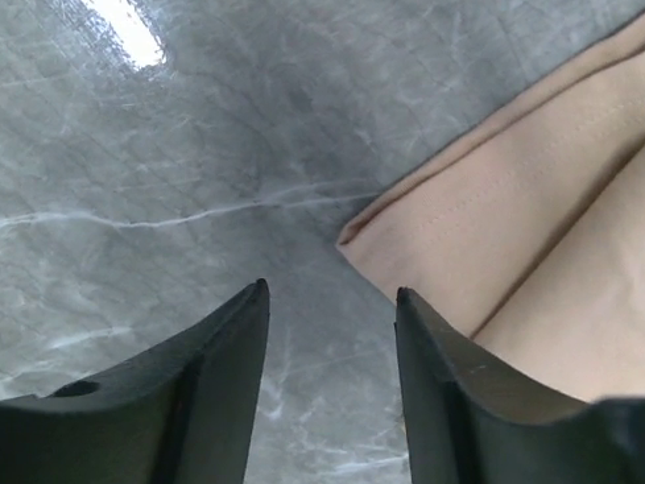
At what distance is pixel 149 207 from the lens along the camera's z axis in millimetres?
152

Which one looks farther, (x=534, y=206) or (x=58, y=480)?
(x=534, y=206)

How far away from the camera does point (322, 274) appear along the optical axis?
0.559 feet

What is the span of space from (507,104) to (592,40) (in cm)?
2.9

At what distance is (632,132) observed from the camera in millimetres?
156

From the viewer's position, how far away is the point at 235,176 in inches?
5.89

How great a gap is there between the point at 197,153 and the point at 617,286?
15.8cm

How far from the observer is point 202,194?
0.151 metres

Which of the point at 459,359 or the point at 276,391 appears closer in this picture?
the point at 459,359

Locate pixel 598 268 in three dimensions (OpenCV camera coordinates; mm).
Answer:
(100, 10, 182)

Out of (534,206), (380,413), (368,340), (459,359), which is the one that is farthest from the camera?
(380,413)

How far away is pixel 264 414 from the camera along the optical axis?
200 mm

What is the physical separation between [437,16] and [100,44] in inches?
3.35

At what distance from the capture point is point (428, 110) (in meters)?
0.145

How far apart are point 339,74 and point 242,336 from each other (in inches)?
2.88

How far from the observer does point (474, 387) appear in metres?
0.077

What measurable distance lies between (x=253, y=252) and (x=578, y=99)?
4.27 inches

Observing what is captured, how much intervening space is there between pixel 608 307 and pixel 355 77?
135 mm

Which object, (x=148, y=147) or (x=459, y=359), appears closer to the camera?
(x=459, y=359)

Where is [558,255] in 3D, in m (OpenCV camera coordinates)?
(0.083, 0.005, 0.176)

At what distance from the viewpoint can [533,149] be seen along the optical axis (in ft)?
0.509

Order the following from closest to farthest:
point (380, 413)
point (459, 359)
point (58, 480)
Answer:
point (58, 480), point (459, 359), point (380, 413)

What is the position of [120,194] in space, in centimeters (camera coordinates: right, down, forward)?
(-5.7, -1.3, 14.9)
